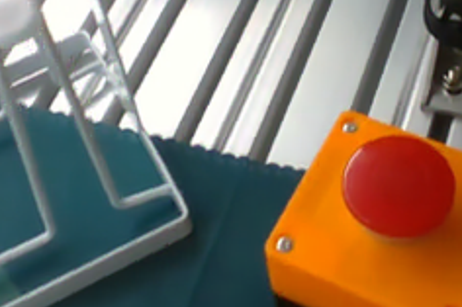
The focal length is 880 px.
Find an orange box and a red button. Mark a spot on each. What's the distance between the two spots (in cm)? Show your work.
Orange box: pixel (414, 282), depth ~ 31.1 cm
Red button: pixel (396, 176), depth ~ 31.3 cm
Offset across the image ~ 3.7 cm
Depth offset = 31.3 - 31.1 = 0.2 cm
Total distance = sqrt(offset across the image**2 + depth offset**2) = sqrt(3.7**2 + 0.2**2) = 3.7 cm
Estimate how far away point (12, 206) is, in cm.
42.2
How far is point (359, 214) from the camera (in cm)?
30.6
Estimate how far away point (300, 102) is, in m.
0.45
